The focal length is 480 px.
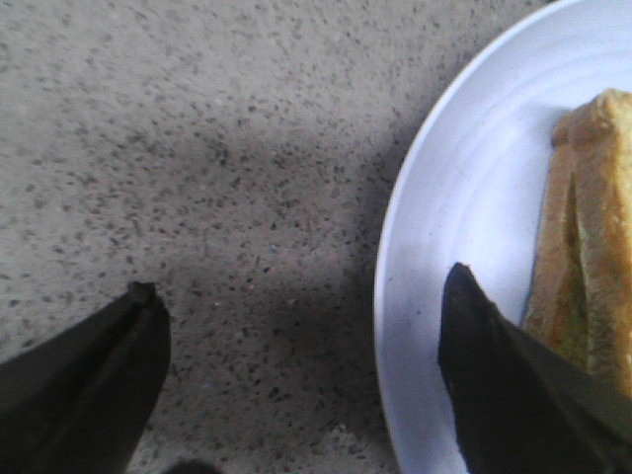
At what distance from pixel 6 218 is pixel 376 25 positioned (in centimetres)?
14.3

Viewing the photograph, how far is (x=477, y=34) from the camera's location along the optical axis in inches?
7.33

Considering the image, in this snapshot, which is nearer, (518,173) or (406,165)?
(406,165)

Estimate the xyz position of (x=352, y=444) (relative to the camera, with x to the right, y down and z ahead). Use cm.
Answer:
(1.1, 7.3, 15.6)

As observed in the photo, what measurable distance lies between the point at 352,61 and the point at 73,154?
0.333 feet

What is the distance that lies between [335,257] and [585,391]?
3.90 inches

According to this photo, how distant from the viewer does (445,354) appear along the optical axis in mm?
110

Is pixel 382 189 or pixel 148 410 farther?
pixel 382 189

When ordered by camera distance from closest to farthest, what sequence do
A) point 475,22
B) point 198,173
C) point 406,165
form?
point 406,165 < point 198,173 < point 475,22

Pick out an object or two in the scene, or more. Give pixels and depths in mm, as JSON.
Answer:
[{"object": "plate", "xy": [464, 197], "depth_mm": 167}]

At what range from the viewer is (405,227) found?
0.490 feet

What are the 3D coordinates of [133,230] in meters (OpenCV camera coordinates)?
(-0.060, 0.005, 0.159)

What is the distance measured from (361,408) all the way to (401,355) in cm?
2.8

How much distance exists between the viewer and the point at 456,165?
0.539 ft

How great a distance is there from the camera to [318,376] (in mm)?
158

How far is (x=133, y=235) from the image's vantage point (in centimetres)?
15.9

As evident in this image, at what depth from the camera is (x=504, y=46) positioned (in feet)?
0.50

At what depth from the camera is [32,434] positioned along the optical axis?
6.4 cm
